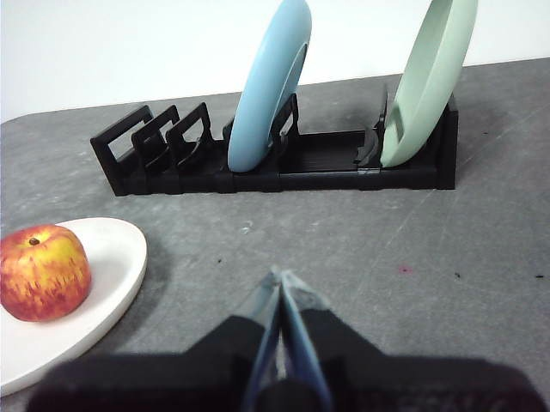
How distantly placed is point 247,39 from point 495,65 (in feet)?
1.461

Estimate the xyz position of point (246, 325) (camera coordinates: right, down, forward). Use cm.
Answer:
(-0.8, 2.8, 9.1)

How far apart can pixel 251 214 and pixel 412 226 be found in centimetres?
16.1

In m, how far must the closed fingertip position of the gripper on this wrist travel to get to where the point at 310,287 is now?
0.175

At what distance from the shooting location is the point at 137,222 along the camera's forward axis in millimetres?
434

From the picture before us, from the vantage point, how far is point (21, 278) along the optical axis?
0.932ft

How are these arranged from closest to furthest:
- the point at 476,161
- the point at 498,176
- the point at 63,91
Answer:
the point at 498,176 < the point at 476,161 < the point at 63,91

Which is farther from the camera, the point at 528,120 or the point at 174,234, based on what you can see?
the point at 528,120

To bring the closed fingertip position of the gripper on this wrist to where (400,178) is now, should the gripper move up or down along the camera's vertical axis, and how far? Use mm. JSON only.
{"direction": "up", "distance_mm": 53}

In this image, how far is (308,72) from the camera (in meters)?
0.758

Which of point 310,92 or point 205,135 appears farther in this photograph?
point 310,92

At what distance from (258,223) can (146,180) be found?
17.4 centimetres

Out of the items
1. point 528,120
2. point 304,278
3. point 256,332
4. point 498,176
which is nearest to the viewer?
point 256,332

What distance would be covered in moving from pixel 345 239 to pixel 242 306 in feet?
0.826

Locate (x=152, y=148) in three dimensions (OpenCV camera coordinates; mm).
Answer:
(-170, -73, 509)

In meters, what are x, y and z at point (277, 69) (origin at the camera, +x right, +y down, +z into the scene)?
(-0.004, -0.120, 0.345)

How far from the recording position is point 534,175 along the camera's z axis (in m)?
0.373

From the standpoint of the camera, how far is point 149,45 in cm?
80.0

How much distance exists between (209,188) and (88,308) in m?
0.187

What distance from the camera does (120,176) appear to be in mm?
485

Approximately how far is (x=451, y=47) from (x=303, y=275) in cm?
20.8

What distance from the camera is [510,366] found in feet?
0.732

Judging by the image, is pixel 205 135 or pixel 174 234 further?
pixel 205 135

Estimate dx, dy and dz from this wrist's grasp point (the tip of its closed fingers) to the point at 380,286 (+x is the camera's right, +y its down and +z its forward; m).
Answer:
(0.074, 0.035, 0.158)

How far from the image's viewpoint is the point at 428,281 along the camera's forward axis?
0.287 meters

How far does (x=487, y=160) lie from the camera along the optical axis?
1.350 feet

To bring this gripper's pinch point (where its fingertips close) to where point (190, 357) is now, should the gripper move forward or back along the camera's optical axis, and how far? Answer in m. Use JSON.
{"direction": "back", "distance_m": 0.077}
